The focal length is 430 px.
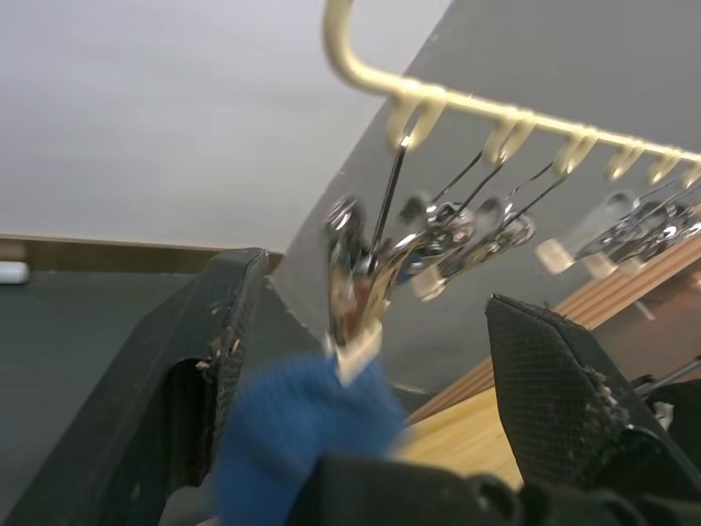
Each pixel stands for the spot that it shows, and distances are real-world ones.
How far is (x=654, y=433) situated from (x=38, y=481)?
8.0cm

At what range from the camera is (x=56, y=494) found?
0.153 ft

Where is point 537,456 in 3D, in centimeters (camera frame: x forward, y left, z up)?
(7.6, -3.3, -3.5)

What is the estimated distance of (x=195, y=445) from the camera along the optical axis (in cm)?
6.7

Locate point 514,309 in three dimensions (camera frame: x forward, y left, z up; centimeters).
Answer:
(9.4, -3.6, -1.1)

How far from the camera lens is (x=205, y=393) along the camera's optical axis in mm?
64

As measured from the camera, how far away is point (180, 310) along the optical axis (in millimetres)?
71

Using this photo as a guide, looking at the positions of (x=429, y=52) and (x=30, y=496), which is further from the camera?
(x=429, y=52)

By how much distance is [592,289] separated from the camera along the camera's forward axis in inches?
21.90

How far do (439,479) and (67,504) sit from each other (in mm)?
40

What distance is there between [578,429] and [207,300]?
6.4 cm

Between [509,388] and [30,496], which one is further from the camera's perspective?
[509,388]

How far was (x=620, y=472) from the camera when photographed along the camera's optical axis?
6.2 cm

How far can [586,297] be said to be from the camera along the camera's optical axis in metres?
0.54

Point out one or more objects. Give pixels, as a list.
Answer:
- outermost clip (353, 287)

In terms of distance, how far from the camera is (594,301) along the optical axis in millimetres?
536
